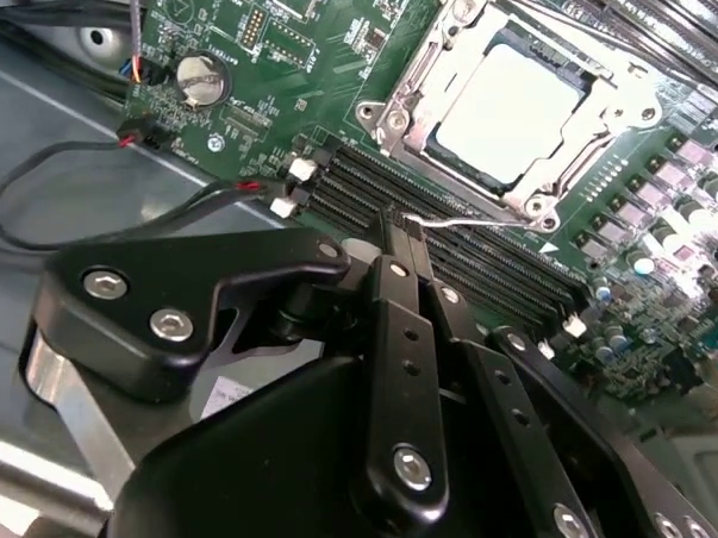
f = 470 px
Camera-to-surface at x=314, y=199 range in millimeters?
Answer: ~217 millimetres.
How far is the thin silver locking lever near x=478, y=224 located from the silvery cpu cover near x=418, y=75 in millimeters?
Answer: ~70 millimetres.
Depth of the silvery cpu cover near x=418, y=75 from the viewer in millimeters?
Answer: ~180 millimetres.
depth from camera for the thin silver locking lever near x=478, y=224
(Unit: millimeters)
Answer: ~212 millimetres.
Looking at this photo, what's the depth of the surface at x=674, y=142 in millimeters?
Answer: ~185 millimetres.
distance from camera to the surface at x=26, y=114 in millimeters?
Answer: ~191 millimetres.
